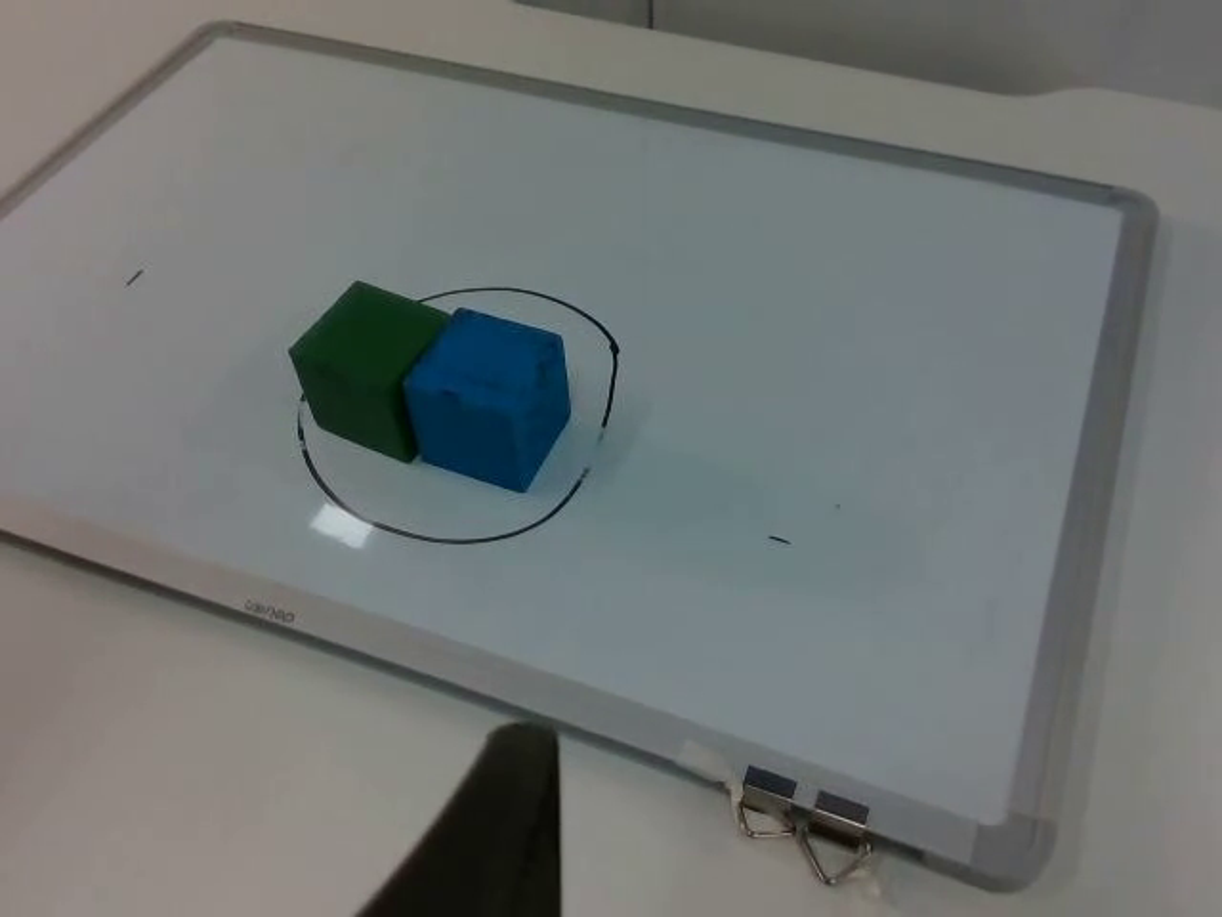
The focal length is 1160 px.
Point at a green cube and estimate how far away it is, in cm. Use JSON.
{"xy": [358, 352], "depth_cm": 47.2}
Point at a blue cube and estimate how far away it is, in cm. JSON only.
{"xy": [485, 392], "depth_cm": 45.2}
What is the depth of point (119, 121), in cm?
68.8
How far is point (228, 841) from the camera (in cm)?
39.5
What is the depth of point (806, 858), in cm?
38.2
